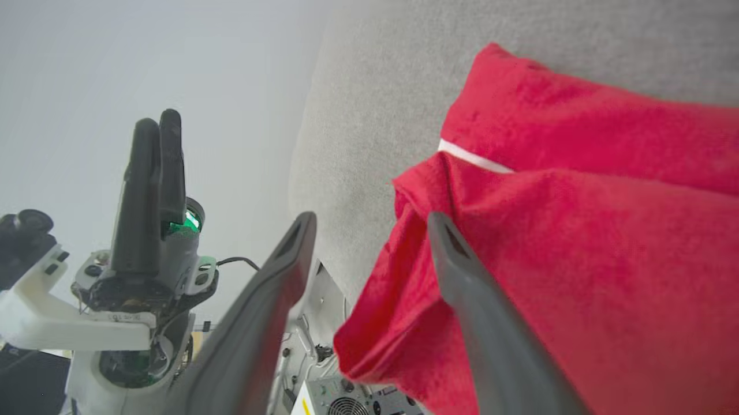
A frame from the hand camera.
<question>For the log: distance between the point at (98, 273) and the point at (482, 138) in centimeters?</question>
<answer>~23.6 cm</answer>
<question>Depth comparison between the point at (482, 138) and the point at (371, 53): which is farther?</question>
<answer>the point at (371, 53)</answer>
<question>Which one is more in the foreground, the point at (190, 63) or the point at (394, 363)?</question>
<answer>the point at (394, 363)</answer>
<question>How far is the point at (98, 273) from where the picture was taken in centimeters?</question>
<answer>~16.7 cm</answer>
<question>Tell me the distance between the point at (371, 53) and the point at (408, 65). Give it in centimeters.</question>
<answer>~8.0 cm</answer>
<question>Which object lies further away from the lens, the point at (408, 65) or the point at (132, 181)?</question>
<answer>the point at (408, 65)</answer>
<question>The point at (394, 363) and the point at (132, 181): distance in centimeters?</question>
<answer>~16.8 cm</answer>
